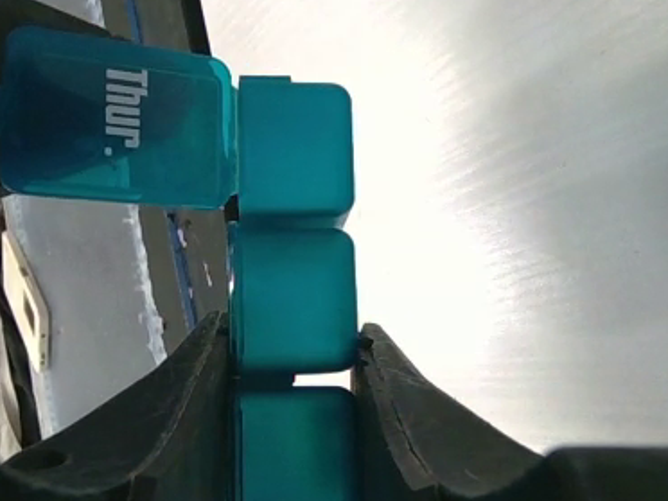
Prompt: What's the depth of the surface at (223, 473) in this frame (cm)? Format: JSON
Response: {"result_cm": 11.6}

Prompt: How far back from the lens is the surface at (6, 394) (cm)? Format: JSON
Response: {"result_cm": 100.2}

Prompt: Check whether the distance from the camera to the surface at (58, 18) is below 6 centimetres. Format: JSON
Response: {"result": false}

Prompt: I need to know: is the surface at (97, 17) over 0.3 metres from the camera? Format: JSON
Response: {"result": true}

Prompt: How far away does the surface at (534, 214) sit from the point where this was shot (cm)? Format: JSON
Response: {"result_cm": 17.7}

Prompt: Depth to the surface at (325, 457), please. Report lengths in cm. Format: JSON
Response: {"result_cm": 12.1}

